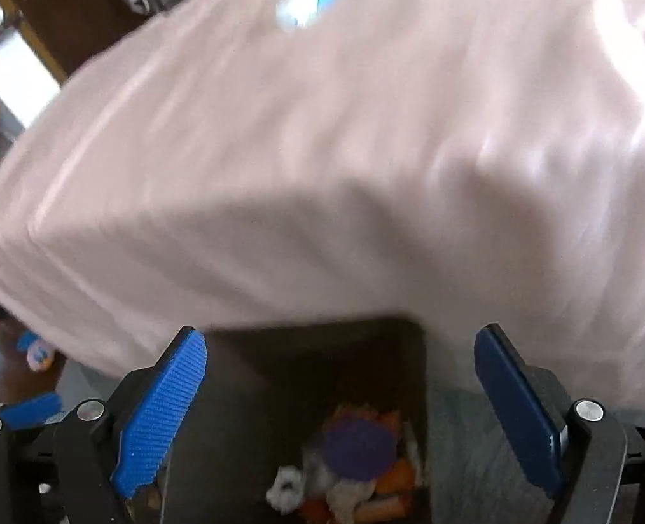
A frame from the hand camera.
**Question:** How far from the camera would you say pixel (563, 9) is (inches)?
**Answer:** 6

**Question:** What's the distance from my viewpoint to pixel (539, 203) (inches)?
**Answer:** 5

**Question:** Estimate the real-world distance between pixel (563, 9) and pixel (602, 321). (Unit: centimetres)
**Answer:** 16

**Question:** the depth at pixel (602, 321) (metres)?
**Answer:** 0.17

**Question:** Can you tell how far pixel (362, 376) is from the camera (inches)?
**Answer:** 14

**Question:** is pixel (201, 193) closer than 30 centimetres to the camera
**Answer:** Yep.

